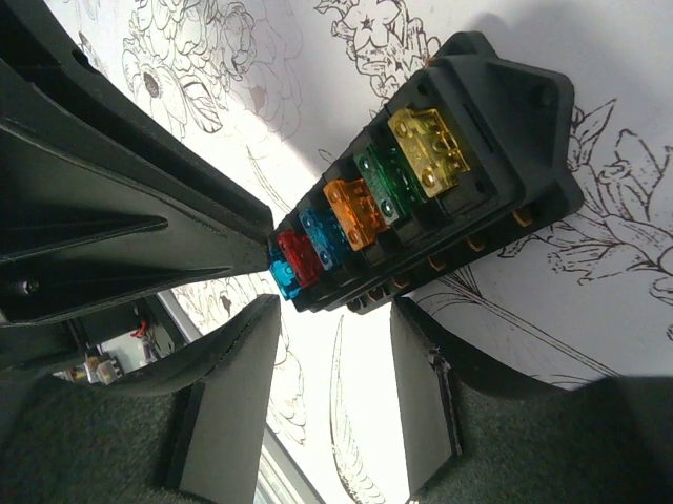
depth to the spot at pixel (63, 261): 129 mm.
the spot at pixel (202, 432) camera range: 66 mm.
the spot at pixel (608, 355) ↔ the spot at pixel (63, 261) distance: 160 mm.
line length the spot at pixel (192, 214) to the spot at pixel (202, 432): 76 mm.
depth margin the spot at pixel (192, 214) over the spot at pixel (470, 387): 58 mm.
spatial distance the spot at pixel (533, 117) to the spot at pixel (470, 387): 63 mm.
